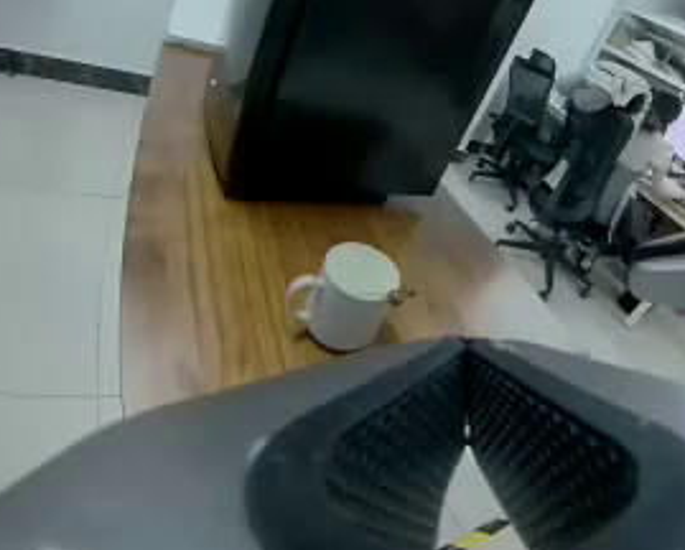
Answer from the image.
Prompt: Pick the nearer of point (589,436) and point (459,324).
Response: point (589,436)

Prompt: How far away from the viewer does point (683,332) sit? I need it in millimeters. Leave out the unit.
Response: 2018

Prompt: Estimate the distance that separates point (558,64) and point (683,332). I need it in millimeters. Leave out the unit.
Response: 2314

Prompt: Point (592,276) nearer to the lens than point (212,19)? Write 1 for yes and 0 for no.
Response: 0

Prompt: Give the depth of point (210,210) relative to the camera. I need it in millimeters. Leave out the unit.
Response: 537

